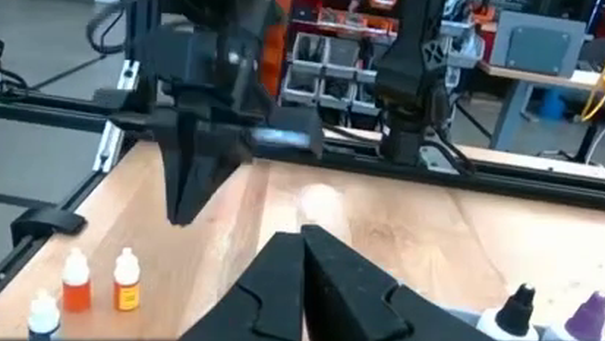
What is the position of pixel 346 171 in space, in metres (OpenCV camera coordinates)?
(0.057, 0.002, 0.656)

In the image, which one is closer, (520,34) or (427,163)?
(427,163)

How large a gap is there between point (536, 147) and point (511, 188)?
3.06 m

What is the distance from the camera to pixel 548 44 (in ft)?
7.01

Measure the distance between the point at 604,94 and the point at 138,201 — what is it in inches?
87.53

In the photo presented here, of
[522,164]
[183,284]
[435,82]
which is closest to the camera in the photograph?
[183,284]

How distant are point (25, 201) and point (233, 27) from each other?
1.94 metres

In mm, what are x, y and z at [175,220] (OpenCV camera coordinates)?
(-95, 37, 344)

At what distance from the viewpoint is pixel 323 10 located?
220.9cm

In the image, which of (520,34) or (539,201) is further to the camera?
(520,34)

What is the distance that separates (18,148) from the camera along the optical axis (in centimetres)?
233.5

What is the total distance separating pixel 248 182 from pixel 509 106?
226.1 centimetres

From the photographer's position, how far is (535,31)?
6.982 ft

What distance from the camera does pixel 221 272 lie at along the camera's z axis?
410 mm

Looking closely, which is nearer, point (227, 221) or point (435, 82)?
point (227, 221)

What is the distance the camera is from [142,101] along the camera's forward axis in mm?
610

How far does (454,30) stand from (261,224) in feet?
6.21

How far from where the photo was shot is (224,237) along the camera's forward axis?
46.0 cm

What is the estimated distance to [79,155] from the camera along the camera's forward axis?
2.38m

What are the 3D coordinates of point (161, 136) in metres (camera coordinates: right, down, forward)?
(-0.105, -0.025, 0.343)

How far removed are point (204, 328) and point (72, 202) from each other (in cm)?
46.9

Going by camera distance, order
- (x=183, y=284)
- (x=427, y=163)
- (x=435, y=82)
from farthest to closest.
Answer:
1. (x=427, y=163)
2. (x=435, y=82)
3. (x=183, y=284)

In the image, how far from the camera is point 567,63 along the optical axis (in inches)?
84.77
